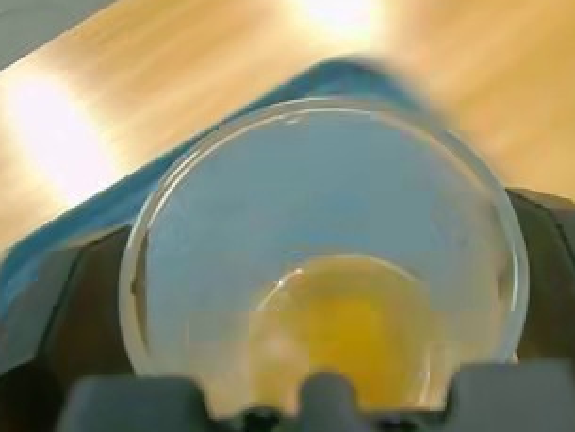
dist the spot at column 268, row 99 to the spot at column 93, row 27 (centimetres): 14.3
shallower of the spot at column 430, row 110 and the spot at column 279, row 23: spot at column 430, row 110
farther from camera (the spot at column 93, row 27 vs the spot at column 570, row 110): spot at column 93, row 27
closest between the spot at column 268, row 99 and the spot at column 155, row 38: spot at column 268, row 99
